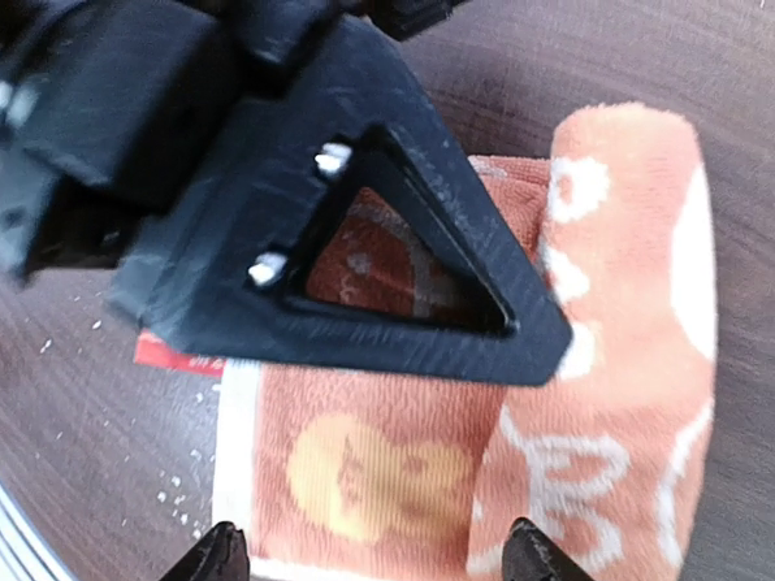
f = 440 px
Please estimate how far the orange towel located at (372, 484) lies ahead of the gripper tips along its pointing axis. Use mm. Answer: about 30 mm
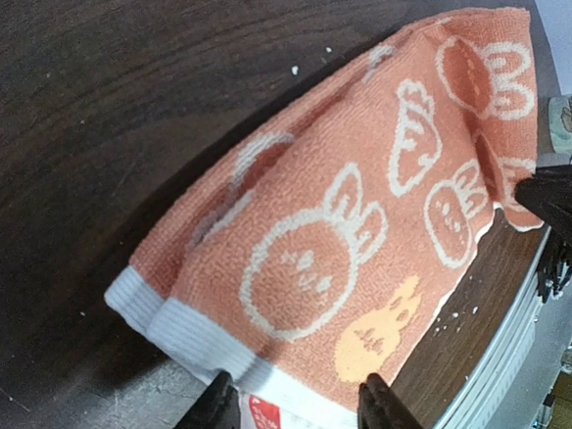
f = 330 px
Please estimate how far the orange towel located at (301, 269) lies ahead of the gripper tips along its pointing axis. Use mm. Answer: about 27 mm
